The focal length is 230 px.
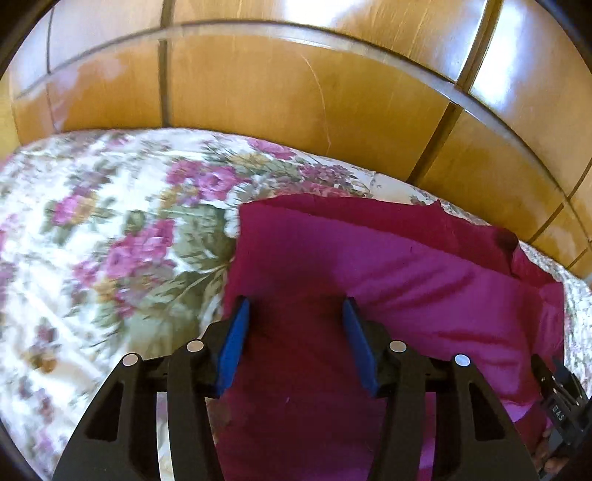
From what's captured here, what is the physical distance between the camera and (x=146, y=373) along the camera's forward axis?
0.203 feet

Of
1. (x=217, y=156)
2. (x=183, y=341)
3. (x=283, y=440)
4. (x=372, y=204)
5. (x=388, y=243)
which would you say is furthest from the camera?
(x=217, y=156)

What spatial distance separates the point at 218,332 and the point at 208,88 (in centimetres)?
29.5

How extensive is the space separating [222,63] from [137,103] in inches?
6.38

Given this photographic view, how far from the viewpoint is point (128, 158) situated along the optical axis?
0.173 meters

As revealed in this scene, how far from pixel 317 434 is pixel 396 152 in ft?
1.024

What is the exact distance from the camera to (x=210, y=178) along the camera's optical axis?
173 mm

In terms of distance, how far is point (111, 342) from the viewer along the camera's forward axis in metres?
0.092

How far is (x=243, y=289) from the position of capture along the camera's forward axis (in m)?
0.122

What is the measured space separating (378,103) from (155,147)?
0.259 metres

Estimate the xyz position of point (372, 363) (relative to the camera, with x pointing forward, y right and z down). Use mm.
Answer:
(70, 27, 41)

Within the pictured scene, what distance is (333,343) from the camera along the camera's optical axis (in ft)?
0.363

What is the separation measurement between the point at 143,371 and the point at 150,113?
36.2 centimetres

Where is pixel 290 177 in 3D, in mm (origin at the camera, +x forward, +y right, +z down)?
(197, -4, -62)

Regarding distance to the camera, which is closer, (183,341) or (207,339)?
(207,339)

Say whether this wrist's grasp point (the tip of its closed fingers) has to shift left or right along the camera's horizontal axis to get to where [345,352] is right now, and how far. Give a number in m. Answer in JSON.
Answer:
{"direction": "right", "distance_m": 0.026}

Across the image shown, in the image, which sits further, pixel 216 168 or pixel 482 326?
pixel 216 168

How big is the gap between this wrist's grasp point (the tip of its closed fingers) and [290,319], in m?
0.015

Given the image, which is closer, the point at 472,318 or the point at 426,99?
the point at 472,318

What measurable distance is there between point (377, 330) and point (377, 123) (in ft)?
0.839

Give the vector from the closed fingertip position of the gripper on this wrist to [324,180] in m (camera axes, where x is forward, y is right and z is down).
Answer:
(0.081, 0.028, -0.099)

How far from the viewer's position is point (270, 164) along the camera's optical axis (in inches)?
8.09

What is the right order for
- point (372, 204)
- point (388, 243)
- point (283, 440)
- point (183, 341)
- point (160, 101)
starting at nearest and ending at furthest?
1. point (283, 440)
2. point (183, 341)
3. point (388, 243)
4. point (372, 204)
5. point (160, 101)

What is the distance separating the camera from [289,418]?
0.281 feet

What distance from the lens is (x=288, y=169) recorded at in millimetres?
207

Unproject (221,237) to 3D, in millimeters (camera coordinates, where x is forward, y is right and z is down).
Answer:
(144, -49, -6)

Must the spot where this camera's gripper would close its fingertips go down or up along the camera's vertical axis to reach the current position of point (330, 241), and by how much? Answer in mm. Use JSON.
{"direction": "up", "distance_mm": 38}
